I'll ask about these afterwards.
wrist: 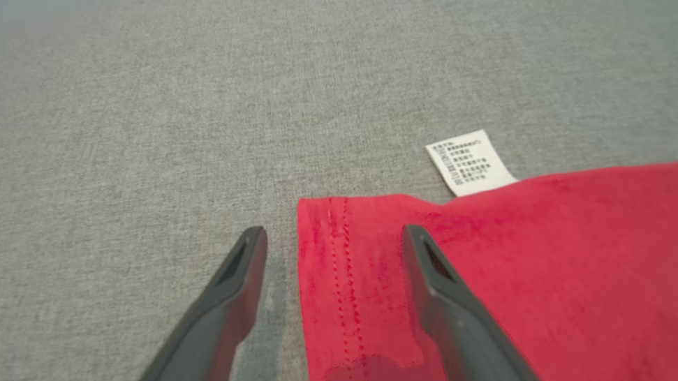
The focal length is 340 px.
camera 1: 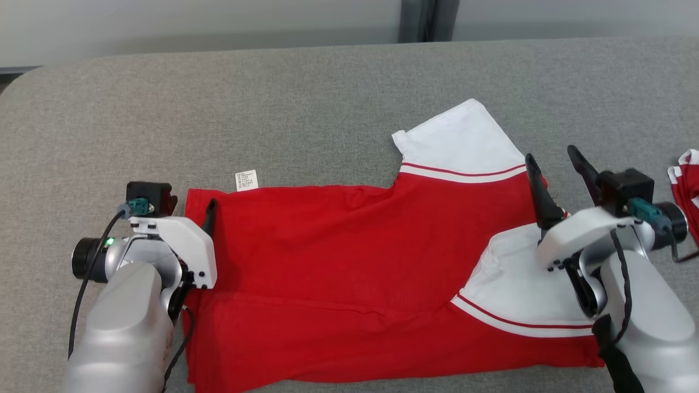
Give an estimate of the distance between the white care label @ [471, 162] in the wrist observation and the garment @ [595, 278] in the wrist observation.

It's about 2.4 inches.

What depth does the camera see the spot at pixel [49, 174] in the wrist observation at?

About 6.1 inches.

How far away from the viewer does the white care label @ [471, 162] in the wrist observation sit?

5.6 inches, roughly.

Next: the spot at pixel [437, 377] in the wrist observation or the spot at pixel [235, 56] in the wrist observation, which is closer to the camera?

Pretty sure it's the spot at pixel [437, 377] in the wrist observation.

